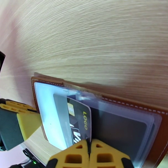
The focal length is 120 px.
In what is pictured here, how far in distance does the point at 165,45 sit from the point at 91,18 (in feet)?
0.173

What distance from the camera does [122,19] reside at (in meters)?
0.061

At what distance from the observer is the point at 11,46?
0.184 metres

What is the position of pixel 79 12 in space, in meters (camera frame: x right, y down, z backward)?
(-0.004, -0.055, -0.078)

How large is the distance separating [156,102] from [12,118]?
0.140m

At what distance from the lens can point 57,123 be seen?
0.120 metres

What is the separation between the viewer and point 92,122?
0.088 metres

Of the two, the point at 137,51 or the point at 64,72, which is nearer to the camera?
the point at 137,51

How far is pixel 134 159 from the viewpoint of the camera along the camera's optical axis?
7.2 cm

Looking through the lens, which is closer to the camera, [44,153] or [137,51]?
[137,51]

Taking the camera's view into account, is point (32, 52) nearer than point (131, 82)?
No

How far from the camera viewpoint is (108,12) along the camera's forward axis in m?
0.065

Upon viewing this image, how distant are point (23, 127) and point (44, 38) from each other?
0.101 m

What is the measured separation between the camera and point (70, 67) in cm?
9.9

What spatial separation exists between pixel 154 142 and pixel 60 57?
10.3 cm

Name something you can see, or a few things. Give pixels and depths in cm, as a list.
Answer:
- dark credit card (77, 121): 9.5 cm

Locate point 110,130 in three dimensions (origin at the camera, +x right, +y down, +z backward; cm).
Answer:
(1.9, 3.5, -7.9)

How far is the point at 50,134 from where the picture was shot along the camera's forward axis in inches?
5.54
